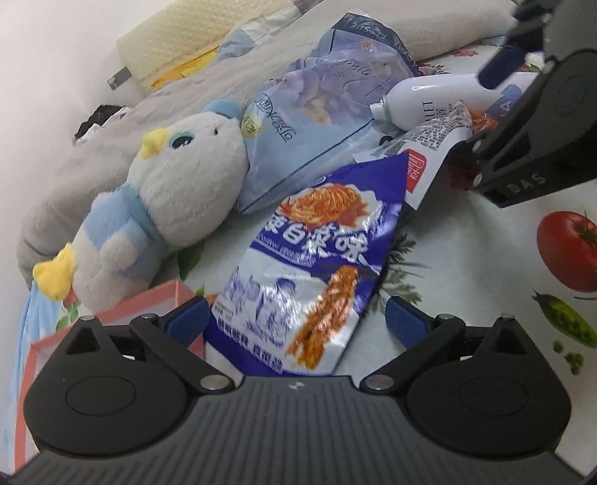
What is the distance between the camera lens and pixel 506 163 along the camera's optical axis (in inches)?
3.62

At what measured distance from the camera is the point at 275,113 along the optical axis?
25.2 cm

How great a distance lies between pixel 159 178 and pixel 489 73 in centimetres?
25.9

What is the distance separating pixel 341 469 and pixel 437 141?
18.1cm

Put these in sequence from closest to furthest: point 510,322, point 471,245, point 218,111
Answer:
point 510,322 → point 471,245 → point 218,111

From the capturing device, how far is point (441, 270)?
0.157 metres

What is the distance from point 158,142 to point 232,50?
0.637 metres

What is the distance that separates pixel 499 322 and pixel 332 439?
7.5 cm

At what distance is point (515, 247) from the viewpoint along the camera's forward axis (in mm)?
142

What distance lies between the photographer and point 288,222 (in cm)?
20.2

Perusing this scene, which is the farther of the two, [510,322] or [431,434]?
[510,322]

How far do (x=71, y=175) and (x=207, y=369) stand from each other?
52.8 cm

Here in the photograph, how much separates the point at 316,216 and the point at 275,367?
0.107m

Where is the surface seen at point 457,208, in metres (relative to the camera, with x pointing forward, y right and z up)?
(0.181, 0.117, 0.019)

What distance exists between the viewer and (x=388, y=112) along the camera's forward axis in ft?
0.794

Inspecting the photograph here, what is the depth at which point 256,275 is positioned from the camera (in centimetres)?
17.5

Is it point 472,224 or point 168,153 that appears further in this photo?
point 168,153

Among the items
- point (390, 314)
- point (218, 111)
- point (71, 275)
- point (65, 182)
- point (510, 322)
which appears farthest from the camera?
point (65, 182)

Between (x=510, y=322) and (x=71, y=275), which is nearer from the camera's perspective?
(x=510, y=322)

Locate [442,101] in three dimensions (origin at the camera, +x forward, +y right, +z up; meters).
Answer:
(0.206, 0.130, 0.119)

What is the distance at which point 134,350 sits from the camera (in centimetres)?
7.9

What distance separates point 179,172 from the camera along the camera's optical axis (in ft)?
0.663

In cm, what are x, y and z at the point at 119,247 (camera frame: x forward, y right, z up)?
(18.4, -13.8, -1.0)
